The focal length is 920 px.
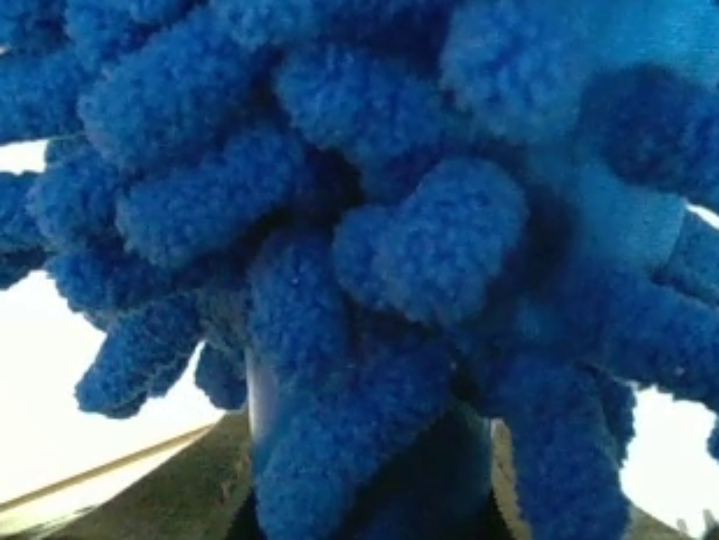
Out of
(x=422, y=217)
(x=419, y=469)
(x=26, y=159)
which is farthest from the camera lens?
(x=26, y=159)

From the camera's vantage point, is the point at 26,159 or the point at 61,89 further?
the point at 26,159

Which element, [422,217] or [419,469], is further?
[419,469]

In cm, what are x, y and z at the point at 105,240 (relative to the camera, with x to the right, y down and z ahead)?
(-2.1, -0.2, 7.6)

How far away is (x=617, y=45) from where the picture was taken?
0.206 ft

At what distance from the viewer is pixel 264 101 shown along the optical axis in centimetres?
6.8

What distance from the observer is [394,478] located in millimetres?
84

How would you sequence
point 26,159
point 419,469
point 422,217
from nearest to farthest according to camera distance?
point 422,217 → point 419,469 → point 26,159

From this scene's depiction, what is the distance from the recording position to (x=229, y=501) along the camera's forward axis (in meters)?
0.088

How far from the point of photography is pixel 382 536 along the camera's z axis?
0.085 m

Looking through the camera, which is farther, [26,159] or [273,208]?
[26,159]

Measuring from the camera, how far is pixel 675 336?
0.067 m

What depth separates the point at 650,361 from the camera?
0.221ft

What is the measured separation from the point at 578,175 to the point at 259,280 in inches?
1.02

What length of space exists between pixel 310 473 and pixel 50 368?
0.319 meters

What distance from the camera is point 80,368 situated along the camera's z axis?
0.368m

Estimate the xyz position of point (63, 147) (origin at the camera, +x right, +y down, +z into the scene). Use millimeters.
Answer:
(-25, -10, 77)

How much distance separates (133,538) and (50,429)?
1.057 ft

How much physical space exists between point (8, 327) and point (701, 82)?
1.133 ft

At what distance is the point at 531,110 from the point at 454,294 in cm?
1.3

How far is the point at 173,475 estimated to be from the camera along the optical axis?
0.316 feet

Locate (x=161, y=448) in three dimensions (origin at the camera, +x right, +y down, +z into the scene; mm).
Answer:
(-80, 73, 375)
